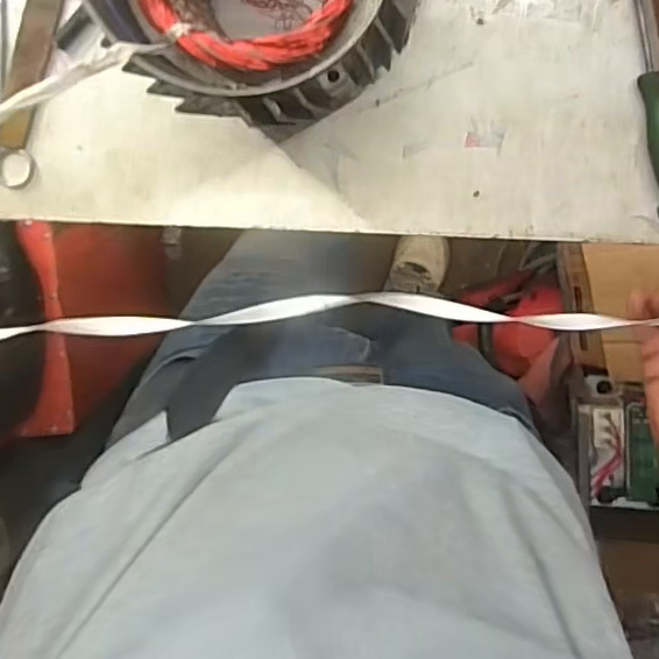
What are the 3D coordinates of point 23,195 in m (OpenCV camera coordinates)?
(-0.237, -0.115, 0.577)

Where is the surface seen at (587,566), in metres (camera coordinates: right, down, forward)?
(0.149, 0.127, 0.410)

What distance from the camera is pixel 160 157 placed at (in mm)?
556

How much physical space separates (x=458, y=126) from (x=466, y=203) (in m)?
0.064

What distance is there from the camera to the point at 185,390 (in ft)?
1.599

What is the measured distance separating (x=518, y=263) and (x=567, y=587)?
1.020m

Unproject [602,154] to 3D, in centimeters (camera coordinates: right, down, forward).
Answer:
(22.9, -14.6, 52.8)

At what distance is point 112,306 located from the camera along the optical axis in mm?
1190

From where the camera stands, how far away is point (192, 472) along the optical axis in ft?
1.327

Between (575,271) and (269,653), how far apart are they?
36.29 inches

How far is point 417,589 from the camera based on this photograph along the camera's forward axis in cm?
36.1

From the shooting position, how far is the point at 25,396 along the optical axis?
990mm

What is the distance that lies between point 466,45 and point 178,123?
0.785 ft

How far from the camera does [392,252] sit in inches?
53.67

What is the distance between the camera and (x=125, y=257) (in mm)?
1211

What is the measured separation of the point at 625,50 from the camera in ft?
1.633

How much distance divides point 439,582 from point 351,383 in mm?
137
